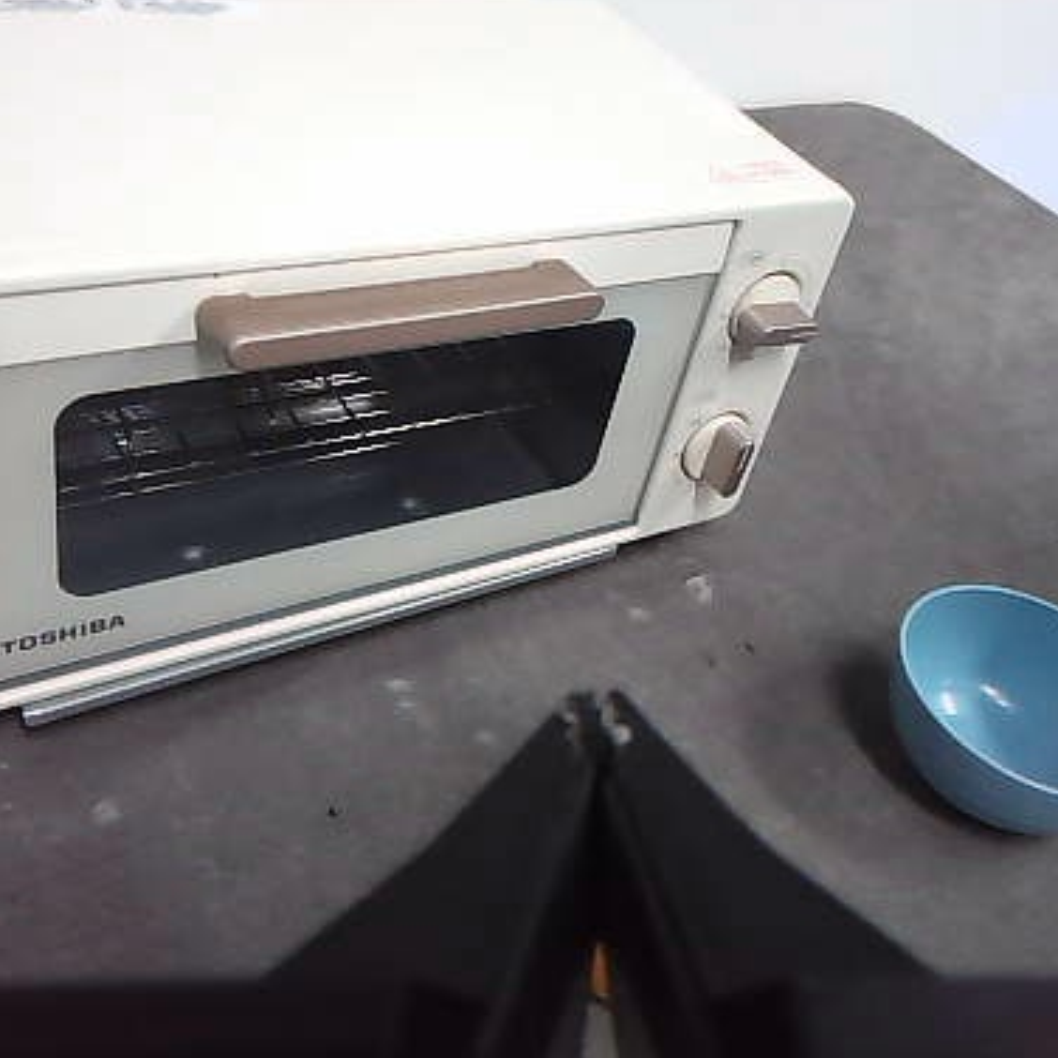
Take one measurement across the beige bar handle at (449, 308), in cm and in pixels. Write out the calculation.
Actual size ≈ 13.6 cm
Edges: (201, 336), (598, 292)
Apparent size = √((598 - 201)² + (336 - 292)²) = 399 px
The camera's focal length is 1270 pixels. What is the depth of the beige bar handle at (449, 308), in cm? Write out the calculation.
Distance = focal length · actual size / apparent size = 1270 · 13.6 / 399 = 43.3 cm
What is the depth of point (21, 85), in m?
0.44
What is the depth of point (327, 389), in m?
0.45
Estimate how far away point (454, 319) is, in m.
0.42
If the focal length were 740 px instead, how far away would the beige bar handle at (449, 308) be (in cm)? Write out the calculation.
Distance = focal length · actual size / apparent size = 740 · 13.6 / 399 = 25.2 cm
